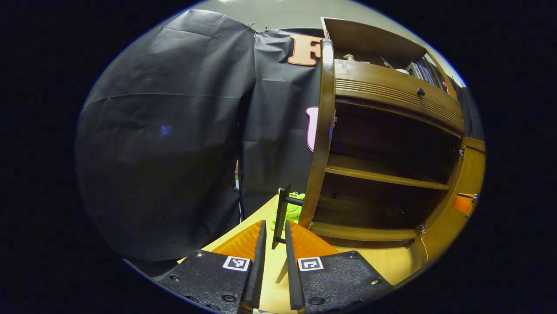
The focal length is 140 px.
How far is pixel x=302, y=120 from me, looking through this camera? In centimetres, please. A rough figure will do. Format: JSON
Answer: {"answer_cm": 72}
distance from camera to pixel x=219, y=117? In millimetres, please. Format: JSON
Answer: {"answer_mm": 493}
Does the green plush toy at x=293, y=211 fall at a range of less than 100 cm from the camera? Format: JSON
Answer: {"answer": true}
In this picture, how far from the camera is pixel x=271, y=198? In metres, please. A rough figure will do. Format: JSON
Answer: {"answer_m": 0.85}
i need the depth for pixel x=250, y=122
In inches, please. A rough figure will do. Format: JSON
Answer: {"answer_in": 26}
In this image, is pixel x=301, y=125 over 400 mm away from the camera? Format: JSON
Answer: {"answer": true}
